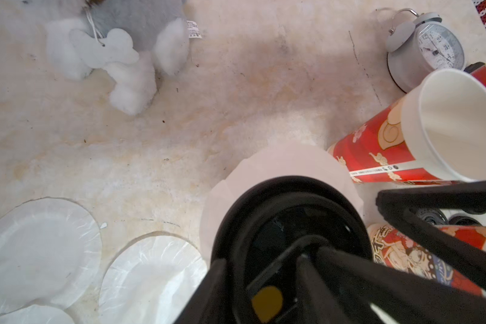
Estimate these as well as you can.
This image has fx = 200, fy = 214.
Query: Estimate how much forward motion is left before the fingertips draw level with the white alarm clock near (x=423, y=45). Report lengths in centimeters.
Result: 31.6 centimeters
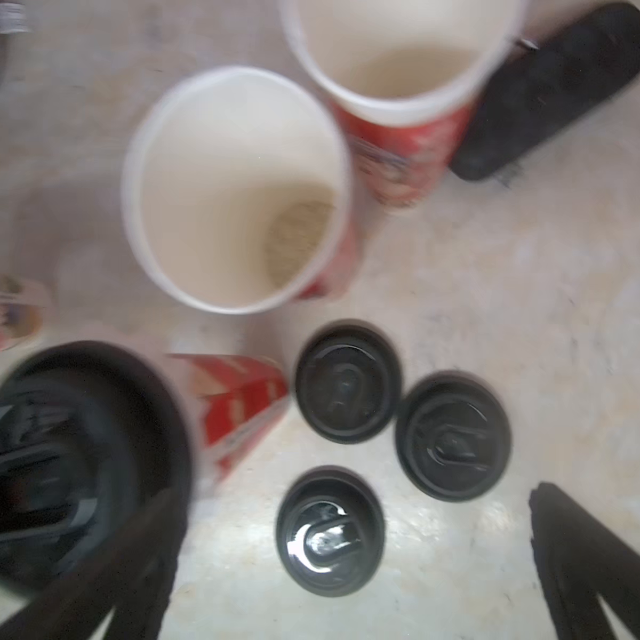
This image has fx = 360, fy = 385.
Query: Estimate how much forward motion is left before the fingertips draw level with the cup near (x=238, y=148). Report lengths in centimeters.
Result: 13.4 centimeters
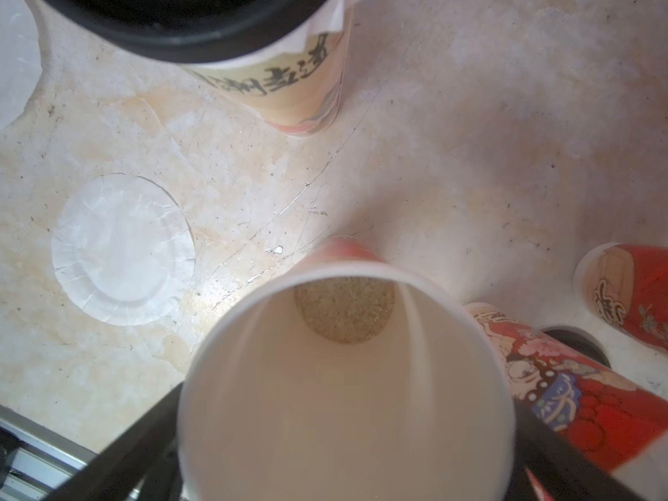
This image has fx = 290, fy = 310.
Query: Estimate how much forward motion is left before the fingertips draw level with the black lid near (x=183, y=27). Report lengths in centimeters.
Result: 0.8 centimeters
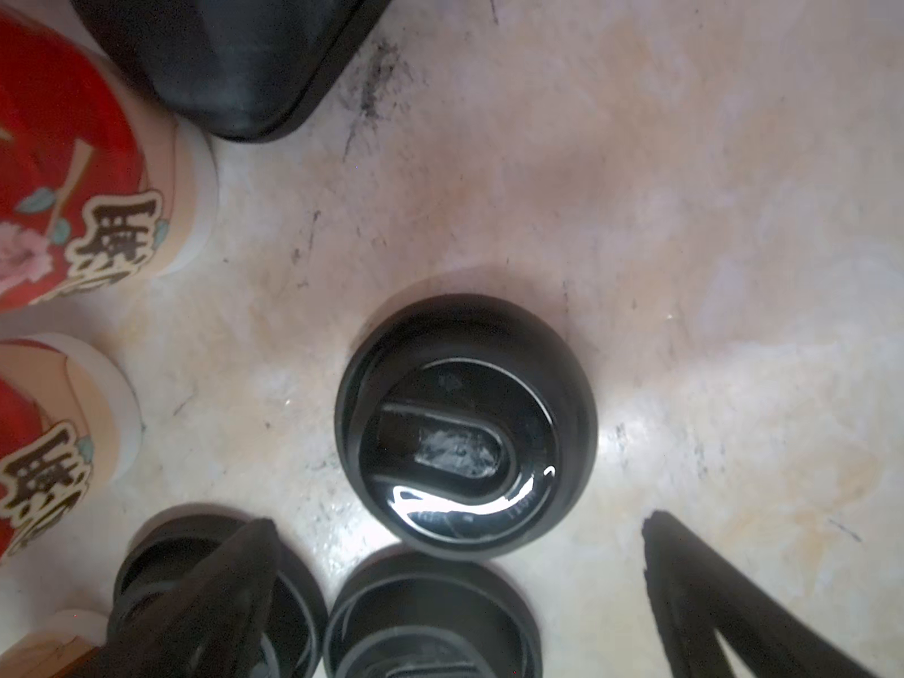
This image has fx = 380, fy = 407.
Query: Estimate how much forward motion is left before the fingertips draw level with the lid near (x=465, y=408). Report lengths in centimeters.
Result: 3.2 centimeters
